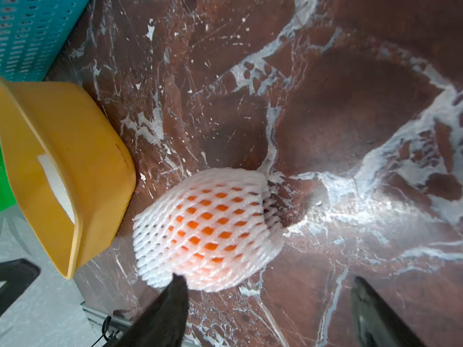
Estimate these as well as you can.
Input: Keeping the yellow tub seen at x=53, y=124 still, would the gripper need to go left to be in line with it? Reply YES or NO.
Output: YES.
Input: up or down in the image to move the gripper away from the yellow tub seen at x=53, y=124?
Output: Down.
